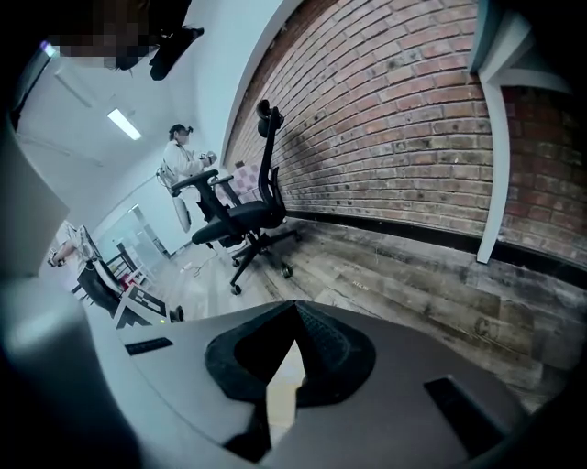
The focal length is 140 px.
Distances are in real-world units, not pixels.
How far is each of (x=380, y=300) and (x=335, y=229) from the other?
0.67 m

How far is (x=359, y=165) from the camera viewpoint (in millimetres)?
683

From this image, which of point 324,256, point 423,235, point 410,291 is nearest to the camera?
point 410,291

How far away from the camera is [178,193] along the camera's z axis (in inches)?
45.51

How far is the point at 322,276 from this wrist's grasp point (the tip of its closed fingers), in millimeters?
676

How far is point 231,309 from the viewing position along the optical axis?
781 mm

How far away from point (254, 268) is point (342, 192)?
891 mm

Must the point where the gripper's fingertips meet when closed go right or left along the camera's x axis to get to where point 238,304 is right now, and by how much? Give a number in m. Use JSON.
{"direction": "left", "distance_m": 0.348}

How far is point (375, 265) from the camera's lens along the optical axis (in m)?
0.64

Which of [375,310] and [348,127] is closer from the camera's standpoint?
[375,310]

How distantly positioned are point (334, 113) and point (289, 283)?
1.00 m

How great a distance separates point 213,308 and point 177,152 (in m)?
1.55

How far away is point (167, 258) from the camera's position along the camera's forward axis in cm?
326.0

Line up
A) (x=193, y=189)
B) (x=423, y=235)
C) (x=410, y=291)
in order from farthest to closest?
(x=193, y=189), (x=423, y=235), (x=410, y=291)

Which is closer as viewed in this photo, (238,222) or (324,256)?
(238,222)

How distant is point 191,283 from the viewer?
1342 mm

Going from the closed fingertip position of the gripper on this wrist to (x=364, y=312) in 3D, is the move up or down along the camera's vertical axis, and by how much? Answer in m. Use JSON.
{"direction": "down", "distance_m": 0.262}

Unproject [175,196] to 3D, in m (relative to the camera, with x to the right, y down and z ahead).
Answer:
(-1.240, -0.392, 1.157)

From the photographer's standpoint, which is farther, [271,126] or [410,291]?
[271,126]

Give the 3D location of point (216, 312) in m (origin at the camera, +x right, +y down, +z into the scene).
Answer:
(-0.528, 0.540, 0.796)

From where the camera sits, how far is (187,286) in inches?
51.77

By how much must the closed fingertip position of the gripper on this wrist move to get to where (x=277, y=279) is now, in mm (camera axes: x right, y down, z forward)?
(-101, 244, 753)

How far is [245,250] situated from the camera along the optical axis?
113.6 centimetres

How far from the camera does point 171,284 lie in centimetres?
160.8

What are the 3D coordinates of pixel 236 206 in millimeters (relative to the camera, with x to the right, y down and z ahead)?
(-512, -241, 1152)

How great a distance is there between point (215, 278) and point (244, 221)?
842 mm

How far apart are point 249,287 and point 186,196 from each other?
3.830 feet
